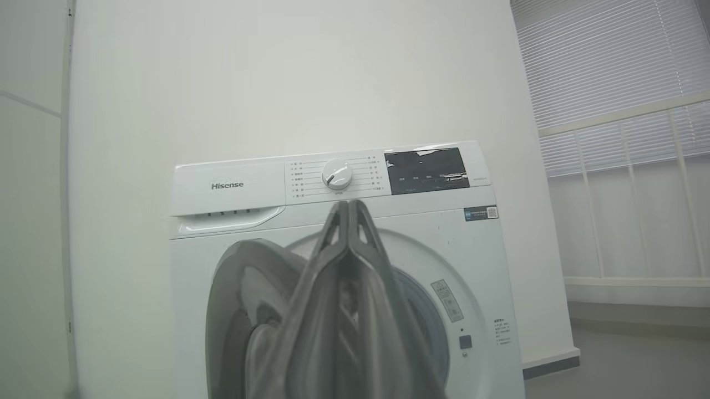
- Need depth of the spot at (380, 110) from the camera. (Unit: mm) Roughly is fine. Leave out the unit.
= 1152
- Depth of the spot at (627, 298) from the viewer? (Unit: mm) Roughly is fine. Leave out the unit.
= 1399
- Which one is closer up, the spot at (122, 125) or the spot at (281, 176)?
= spot at (281, 176)
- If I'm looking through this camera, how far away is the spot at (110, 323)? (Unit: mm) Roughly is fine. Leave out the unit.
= 955
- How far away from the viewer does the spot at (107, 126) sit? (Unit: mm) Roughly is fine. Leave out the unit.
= 1048
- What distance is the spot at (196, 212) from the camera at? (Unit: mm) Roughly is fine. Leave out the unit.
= 464
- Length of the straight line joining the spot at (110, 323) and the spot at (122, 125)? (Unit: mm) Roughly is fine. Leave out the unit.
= 758
